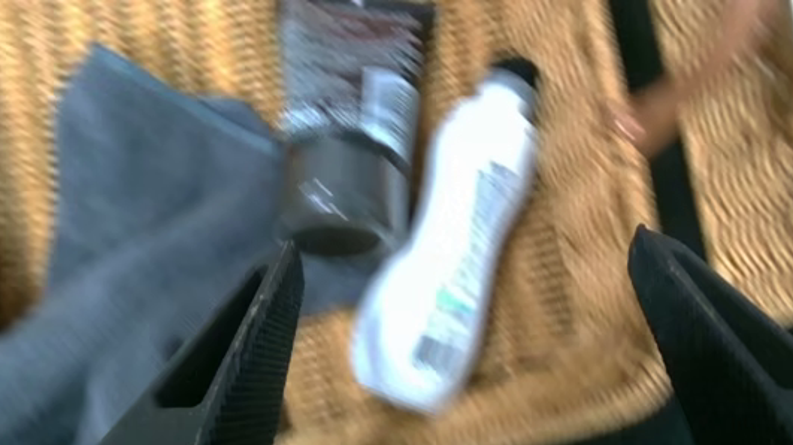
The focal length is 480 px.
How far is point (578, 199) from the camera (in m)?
0.20
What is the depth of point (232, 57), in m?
0.21
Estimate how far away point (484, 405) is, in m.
0.19
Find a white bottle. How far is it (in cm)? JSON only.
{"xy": [424, 305], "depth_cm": 18.1}
